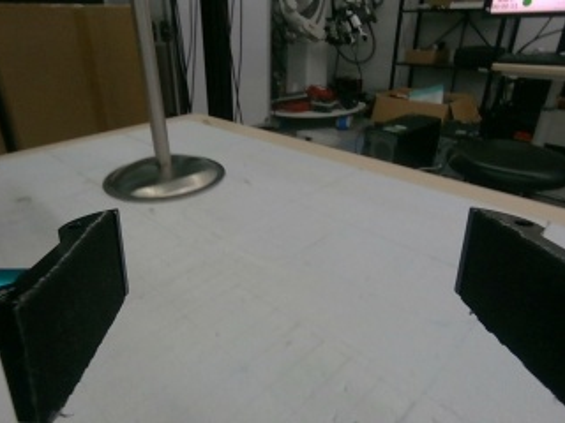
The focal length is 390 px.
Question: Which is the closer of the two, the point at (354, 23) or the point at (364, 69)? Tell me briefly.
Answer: The point at (354, 23) is nearer the lens.

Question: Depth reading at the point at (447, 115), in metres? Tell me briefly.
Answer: 2.45 m.

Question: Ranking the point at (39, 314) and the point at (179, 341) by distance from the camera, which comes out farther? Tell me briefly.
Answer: The farther one is the point at (179, 341).

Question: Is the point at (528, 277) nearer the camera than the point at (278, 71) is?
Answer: yes

